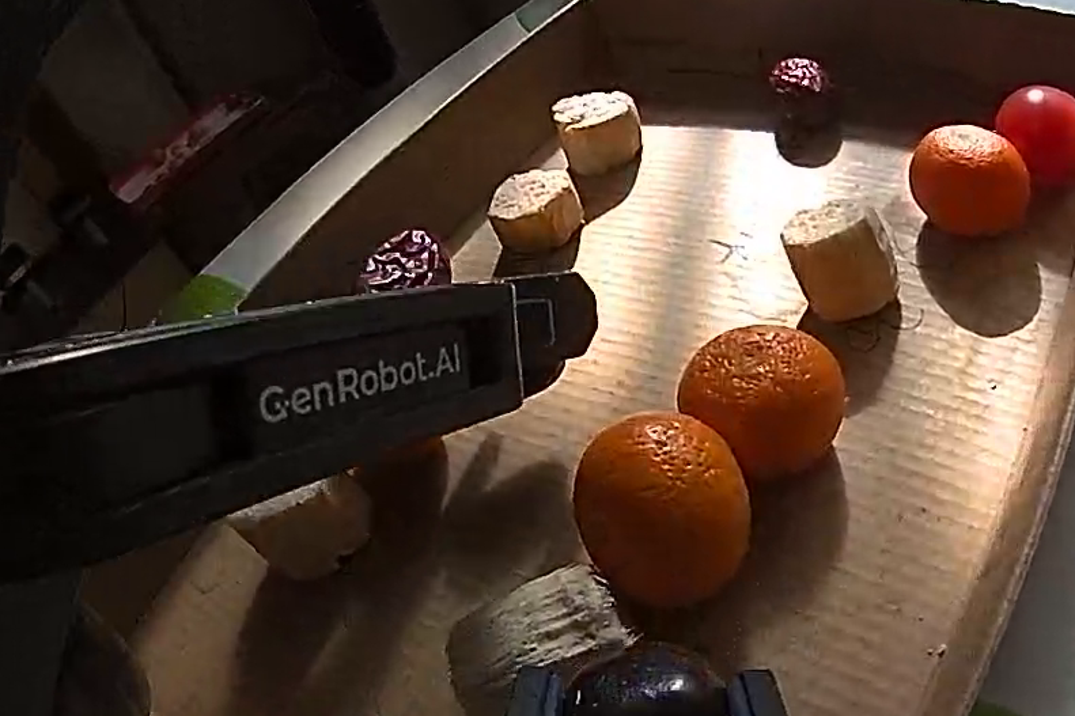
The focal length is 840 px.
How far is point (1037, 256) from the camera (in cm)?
19.5
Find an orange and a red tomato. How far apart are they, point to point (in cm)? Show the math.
Orange: pixel (658, 485), depth: about 14.5 cm
Red tomato: pixel (1058, 141), depth: about 19.2 cm
Offset across the image: about 14.4 cm
Depth offset = 19.2 - 14.5 = 4.7 cm
Distance = sqrt(offset across the image^2 + depth offset^2) = sqrt(14.4^2 + 4.7^2) = 15.1 cm
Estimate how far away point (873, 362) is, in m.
0.19
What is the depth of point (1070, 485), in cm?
15.8
